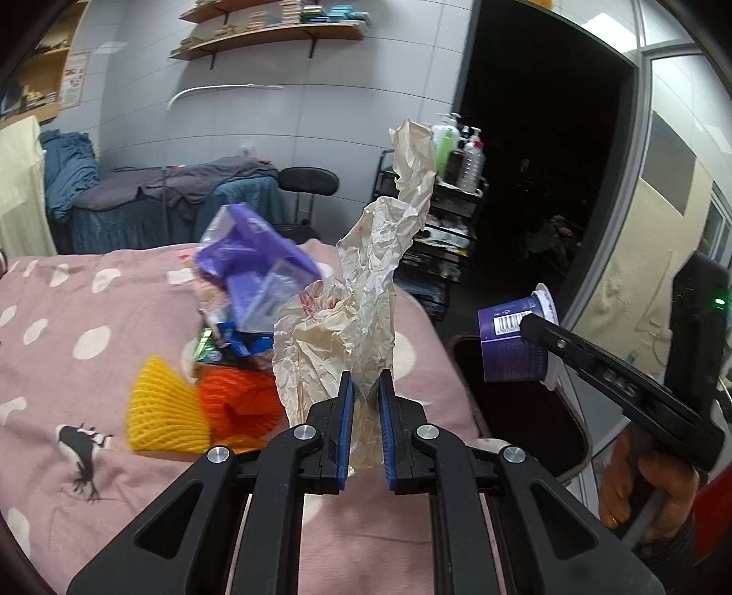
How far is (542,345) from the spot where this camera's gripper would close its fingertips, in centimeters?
12.1

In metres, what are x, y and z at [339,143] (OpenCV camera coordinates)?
(-0.137, -0.808, 1.216)

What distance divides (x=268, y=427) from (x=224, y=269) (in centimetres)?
15.5

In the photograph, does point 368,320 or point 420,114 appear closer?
point 368,320

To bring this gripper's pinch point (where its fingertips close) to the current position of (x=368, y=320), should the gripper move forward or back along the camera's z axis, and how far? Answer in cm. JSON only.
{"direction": "back", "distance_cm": 1.9}

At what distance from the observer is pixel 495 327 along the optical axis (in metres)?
0.197

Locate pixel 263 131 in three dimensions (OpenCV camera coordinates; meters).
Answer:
(-0.563, -0.956, 1.230)

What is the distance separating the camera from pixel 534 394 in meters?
0.440

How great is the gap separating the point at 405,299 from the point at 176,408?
0.329 metres

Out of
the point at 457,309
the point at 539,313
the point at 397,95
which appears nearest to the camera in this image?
the point at 539,313

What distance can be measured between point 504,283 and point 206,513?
2754mm

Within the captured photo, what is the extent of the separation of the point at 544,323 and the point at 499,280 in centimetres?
257.7

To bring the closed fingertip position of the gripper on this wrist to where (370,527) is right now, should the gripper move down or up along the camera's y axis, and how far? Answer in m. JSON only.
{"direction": "down", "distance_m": 0.114}

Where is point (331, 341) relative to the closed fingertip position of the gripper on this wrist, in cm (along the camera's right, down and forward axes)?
(-1.8, -1.8, 1.4)

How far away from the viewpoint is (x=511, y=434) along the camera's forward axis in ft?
1.571

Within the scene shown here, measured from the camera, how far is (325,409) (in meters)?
0.093

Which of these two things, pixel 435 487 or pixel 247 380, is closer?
pixel 435 487

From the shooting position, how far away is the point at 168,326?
280mm

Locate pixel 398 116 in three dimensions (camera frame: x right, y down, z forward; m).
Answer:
(0.144, -0.895, 1.088)

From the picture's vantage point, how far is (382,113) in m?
1.097

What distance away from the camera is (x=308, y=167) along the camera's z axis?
4.088 feet

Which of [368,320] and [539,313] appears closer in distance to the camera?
[368,320]

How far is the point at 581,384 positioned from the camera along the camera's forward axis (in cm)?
126.4

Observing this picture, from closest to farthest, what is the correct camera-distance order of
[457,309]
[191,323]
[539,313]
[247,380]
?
[539,313]
[247,380]
[191,323]
[457,309]

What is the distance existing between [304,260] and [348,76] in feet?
4.418

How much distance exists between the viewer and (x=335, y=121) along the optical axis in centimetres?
115.7

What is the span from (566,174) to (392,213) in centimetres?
349.0
